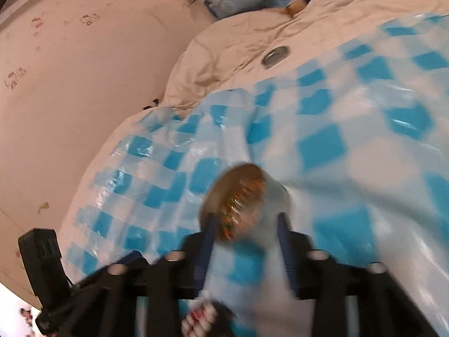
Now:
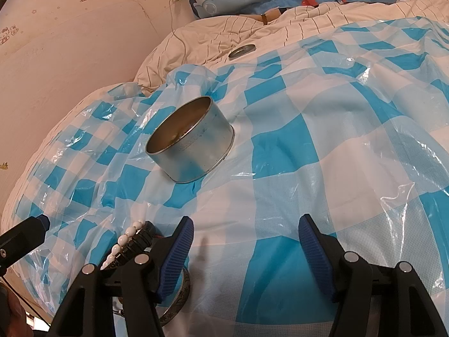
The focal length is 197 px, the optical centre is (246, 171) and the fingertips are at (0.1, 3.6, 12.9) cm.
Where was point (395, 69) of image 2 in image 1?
out of view
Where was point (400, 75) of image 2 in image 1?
out of view
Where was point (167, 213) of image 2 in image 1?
[232, 287]
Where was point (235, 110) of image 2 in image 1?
[289, 171]
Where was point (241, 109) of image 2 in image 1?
[295, 171]
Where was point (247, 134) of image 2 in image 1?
[307, 212]
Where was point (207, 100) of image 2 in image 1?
[260, 169]
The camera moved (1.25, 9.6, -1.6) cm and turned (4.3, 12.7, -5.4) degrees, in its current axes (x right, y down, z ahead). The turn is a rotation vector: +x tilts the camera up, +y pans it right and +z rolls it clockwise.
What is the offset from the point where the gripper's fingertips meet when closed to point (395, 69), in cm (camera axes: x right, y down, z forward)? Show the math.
Same point in image 1: out of view, so can't triangulate
Depth: about 15.1 cm
Right of the camera: about 16.6 cm
Down from the camera: about -11.3 cm
From the fingertips = (right, down, depth) - fingertips = (16.6, -11.3, 15.1) - (0.1, 3.6, 12.9) = (16.5, -14.9, 2.2) cm
Between the fingers? no
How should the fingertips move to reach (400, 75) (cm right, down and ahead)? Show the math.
Same point in image 1: out of view, so can't triangulate
Depth: about 13.6 cm
Right of the camera: about 15.6 cm
Down from the camera: about -9.7 cm
From the fingertips = (right, down, depth) - fingertips = (15.6, -9.7, 13.6) - (0.1, 3.6, 12.9) = (15.5, -13.3, 0.7) cm
Between the fingers? no
